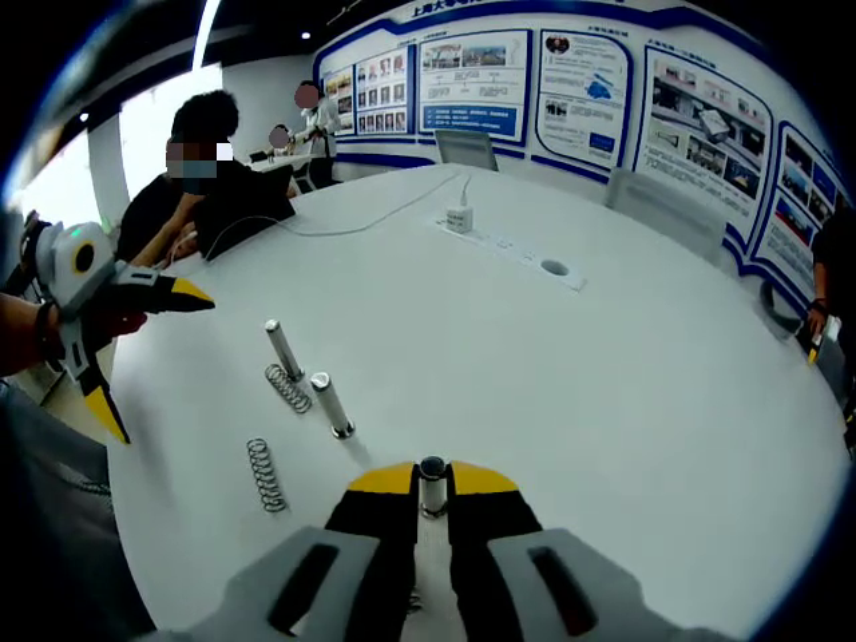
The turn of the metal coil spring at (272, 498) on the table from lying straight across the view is 57°.
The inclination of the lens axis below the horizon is 40°.
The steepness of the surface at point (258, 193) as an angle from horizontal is 69°.
